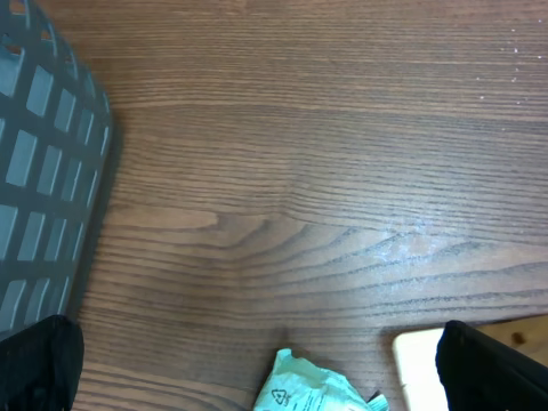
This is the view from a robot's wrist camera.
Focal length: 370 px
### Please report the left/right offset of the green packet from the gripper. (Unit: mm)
31 millimeters right

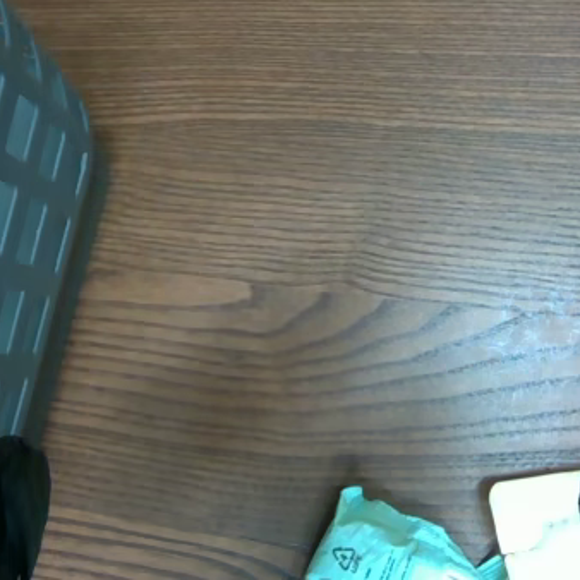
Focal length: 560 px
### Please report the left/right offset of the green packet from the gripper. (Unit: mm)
31 millimeters right

